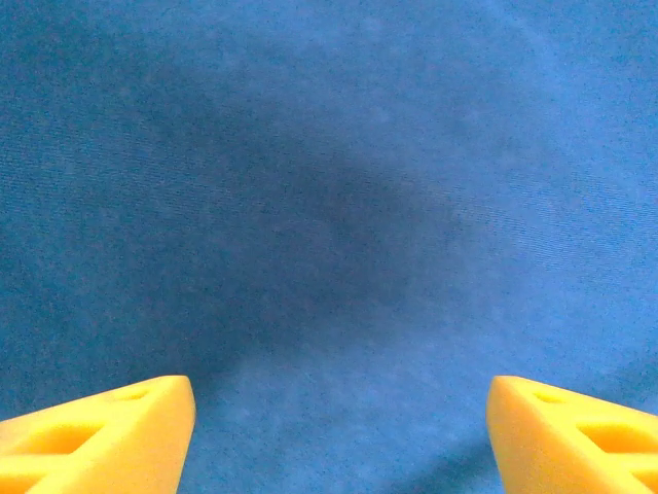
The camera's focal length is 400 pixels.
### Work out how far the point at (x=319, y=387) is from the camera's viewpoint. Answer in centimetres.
About 12.0 centimetres.

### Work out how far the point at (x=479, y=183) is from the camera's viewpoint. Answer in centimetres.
About 13.1 centimetres.

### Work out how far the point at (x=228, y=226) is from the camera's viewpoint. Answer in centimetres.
About 11.2 centimetres.

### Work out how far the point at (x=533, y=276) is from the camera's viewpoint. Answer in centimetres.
About 13.8 centimetres.

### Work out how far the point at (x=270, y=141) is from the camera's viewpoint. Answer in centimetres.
About 11.4 centimetres.

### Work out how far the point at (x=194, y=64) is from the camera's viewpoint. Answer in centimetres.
About 10.8 centimetres.

